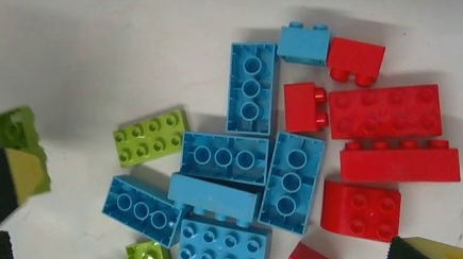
<question>If the camera image were flipped horizontally, on which side of the red lego at pixel 398,111 would the light blue brick at pixel 298,154 appear, left or right?</question>
<answer>right</answer>
<question>I want to add a text label beside the light blue brick at pixel 298,154 on its side away from the gripper. Should it go to the left or right of the light blue brick at pixel 298,154?</question>
<answer>right</answer>
<question>In a 180-degree rotated copy of this photo, is the gripper to the right of the red lego at pixel 398,111?</question>
<answer>yes</answer>
